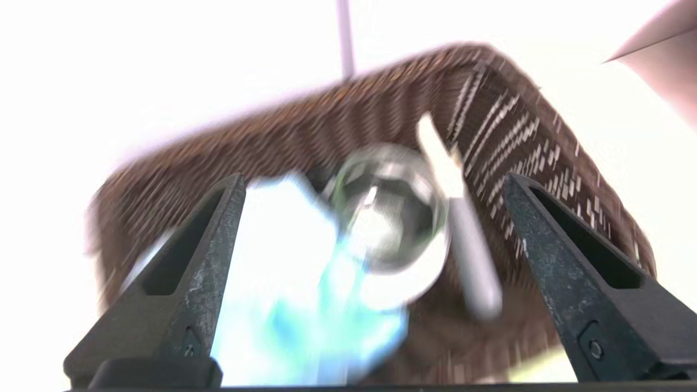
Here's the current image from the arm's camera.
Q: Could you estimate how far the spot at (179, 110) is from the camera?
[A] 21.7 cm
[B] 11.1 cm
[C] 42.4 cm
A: A
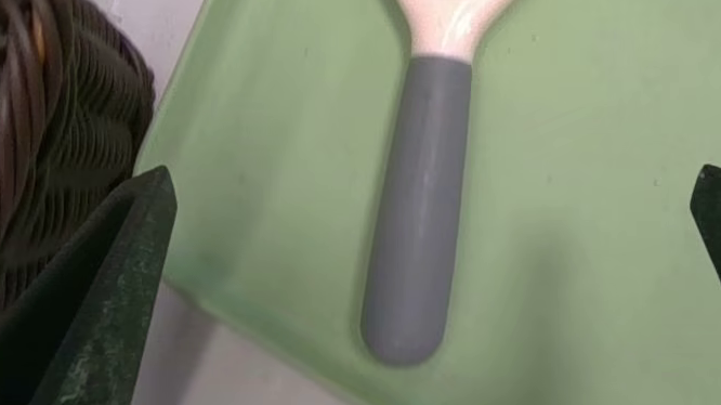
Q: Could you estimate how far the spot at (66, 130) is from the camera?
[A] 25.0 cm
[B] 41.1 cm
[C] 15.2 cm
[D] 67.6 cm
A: C
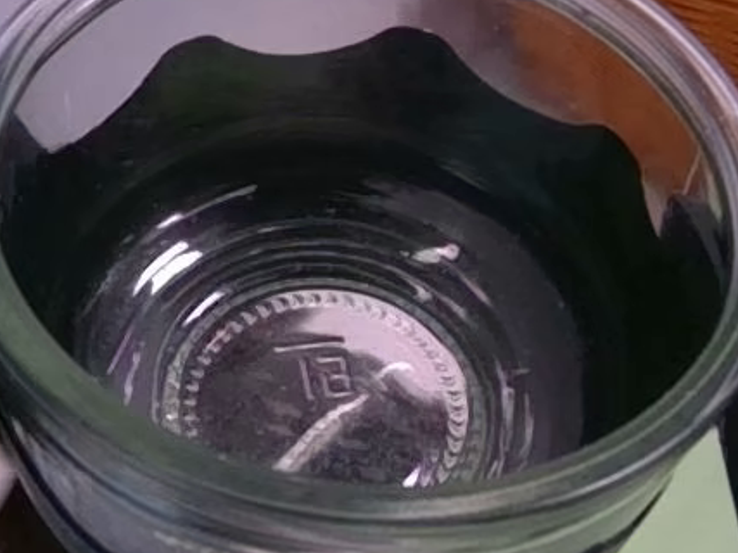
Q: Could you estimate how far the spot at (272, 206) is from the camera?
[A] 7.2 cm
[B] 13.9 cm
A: B
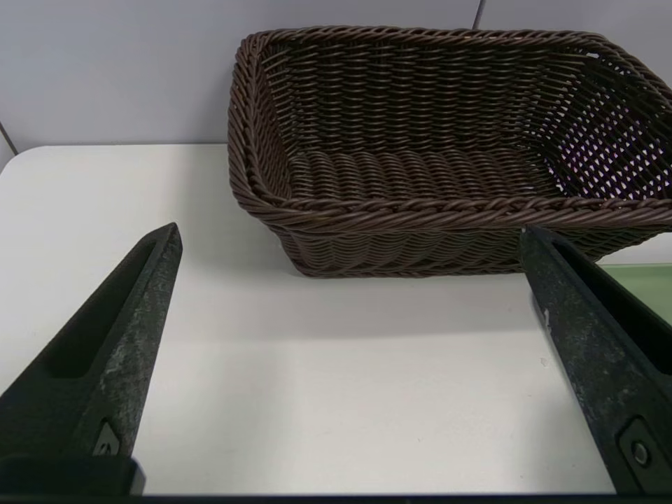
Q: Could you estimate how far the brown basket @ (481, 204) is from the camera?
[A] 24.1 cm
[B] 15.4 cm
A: A
